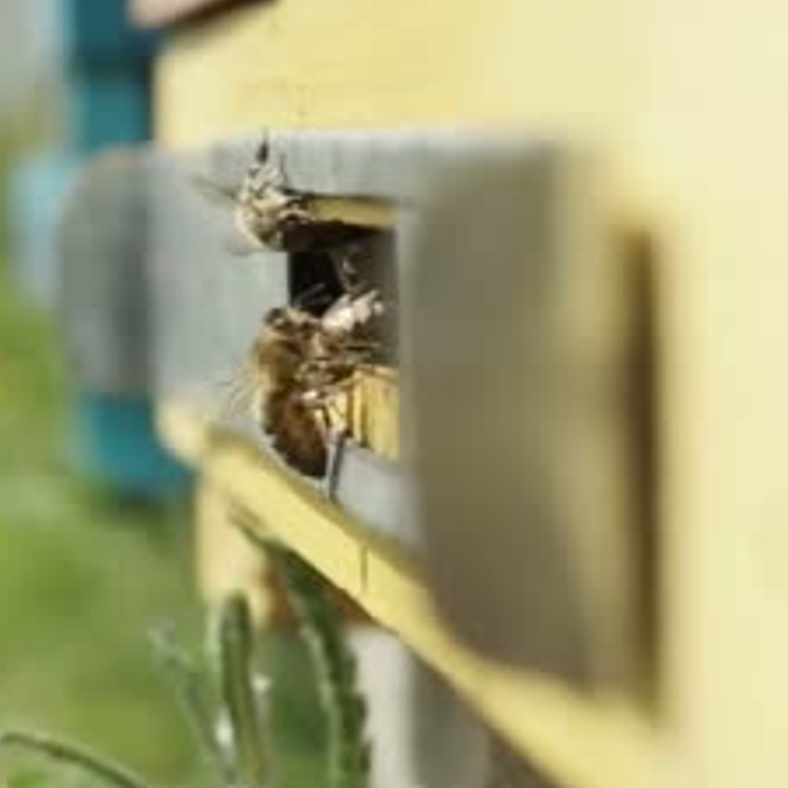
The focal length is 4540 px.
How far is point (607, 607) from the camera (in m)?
0.39
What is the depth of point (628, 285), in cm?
39.5
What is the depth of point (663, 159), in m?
0.39
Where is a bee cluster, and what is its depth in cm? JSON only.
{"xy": [306, 330], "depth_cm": 50.2}
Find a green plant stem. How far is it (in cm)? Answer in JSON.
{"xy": [106, 779], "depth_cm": 57.1}
